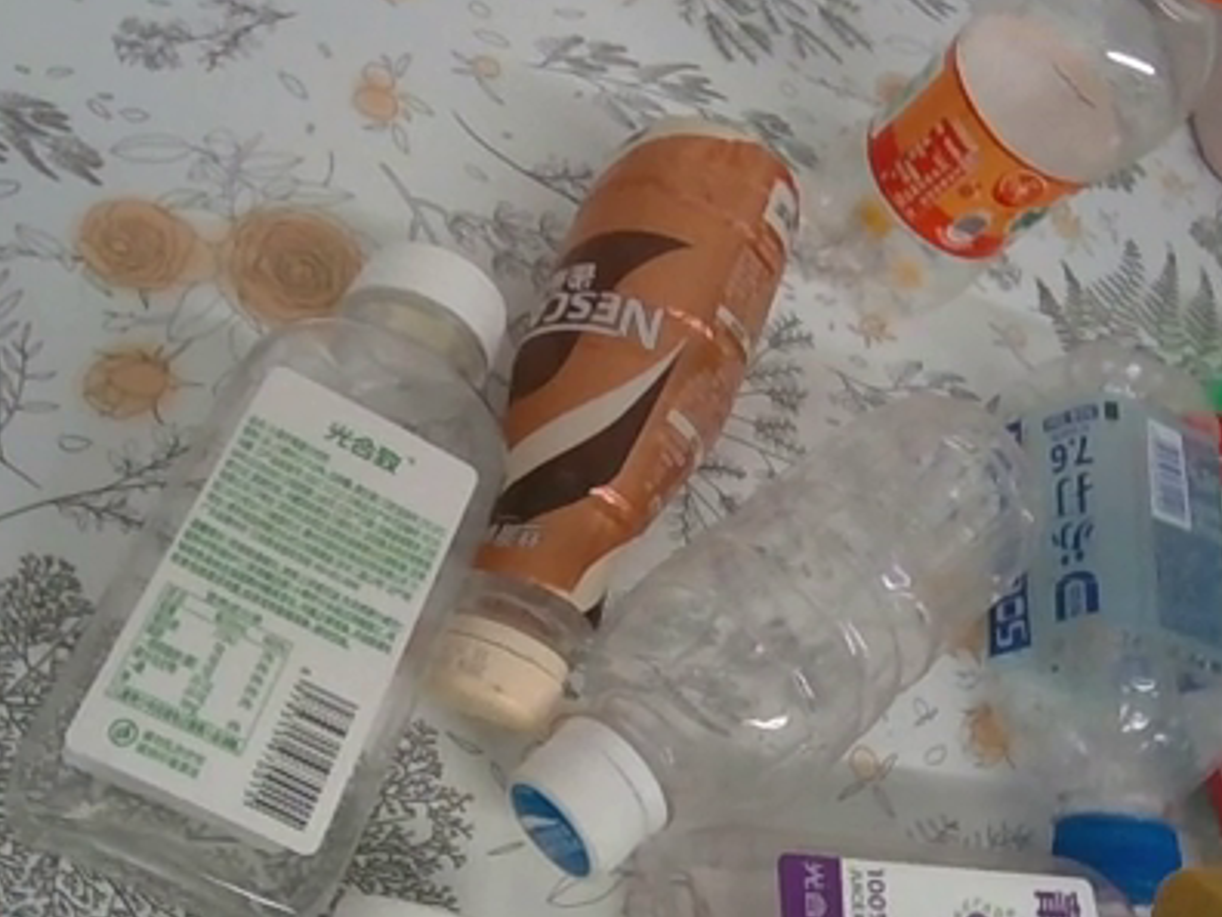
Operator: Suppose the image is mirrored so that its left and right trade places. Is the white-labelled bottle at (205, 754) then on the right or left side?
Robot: Right.
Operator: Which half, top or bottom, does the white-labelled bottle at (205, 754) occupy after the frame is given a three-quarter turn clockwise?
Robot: Bottom.
